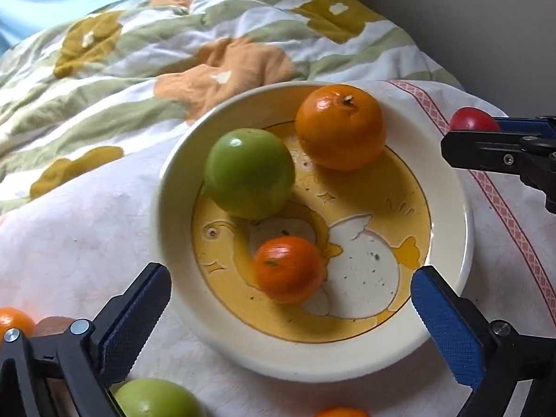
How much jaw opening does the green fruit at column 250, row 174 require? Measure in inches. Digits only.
2.0
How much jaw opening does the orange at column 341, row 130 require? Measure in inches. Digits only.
2.2
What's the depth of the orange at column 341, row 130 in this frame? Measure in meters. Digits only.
0.165
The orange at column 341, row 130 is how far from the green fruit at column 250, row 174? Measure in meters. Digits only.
0.059
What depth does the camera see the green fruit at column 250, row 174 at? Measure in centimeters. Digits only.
15.0
